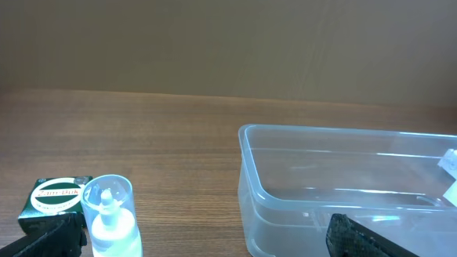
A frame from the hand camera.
Am I to the right of the green Zam-Buk box at 53,199, meaning I should slide left? Yes.
Report the depth value at the green Zam-Buk box at 53,199. Measure in metres. Digits only. 0.281
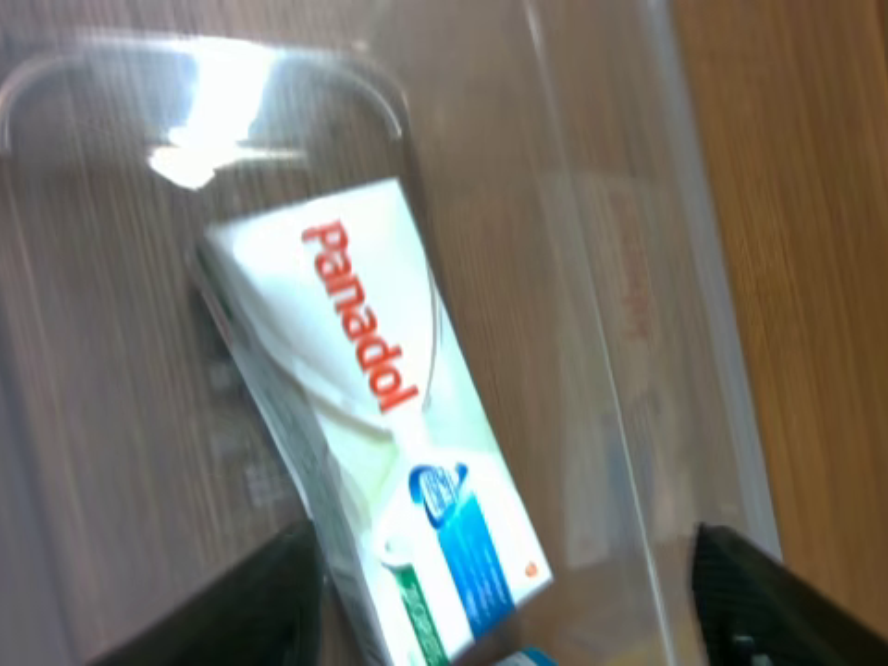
Am I to the right of the container at 141,132, meaning I should slide left? Yes.
Report the depth value at the container at 141,132. Measure in metres. Digits only. 0.155
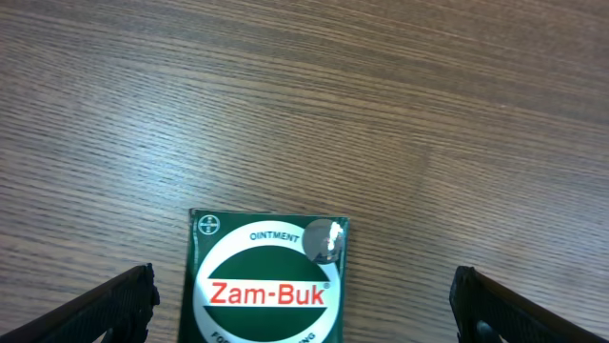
Am I to the right of the green Zam-Buk box at 265,277, meaning I should slide left? Yes.
Report the depth value at the green Zam-Buk box at 265,277. Measure in metres. Digits only. 0.118
